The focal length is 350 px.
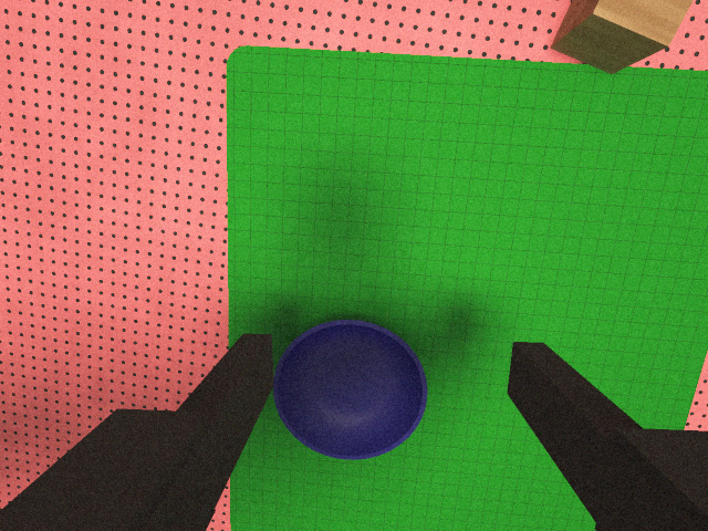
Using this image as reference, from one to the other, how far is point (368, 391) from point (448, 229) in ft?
0.386

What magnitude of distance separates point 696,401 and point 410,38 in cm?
29.3

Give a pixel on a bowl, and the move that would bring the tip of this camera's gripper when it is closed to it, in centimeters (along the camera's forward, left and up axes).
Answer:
[350, 389], offset (10.3, 1.6, -4.7)

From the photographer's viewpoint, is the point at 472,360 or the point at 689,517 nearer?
the point at 689,517

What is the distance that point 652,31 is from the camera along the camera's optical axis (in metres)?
0.154

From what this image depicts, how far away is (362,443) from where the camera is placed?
0.750 feet

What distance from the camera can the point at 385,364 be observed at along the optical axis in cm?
22.8

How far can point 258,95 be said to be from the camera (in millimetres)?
202

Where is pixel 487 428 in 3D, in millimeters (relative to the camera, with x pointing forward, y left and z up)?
(239, -91, -112)

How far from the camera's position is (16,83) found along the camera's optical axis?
0.208 meters

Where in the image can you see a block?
(618, 30)

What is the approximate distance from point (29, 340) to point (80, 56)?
0.624ft

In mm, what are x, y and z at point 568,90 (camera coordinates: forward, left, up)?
(194, -119, 98)

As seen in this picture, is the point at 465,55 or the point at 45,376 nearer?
the point at 465,55

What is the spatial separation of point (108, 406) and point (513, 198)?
30.9cm

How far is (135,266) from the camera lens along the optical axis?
228mm

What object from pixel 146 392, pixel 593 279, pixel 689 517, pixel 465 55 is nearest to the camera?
pixel 689 517

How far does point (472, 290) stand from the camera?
21.9cm

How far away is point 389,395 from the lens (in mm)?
232
